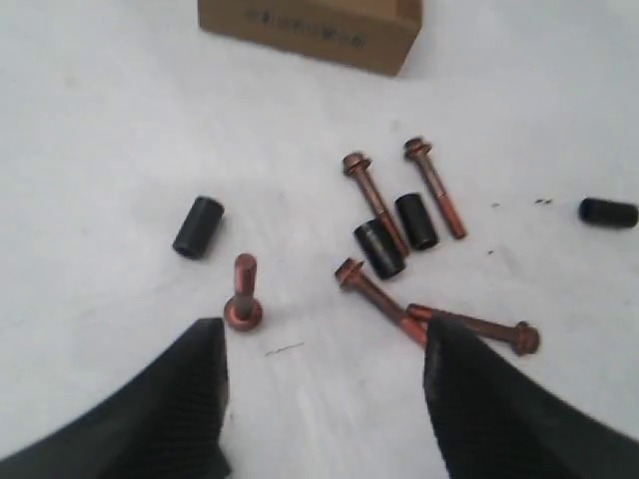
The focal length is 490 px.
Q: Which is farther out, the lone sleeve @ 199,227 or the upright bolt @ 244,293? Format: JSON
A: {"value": "lone sleeve"}
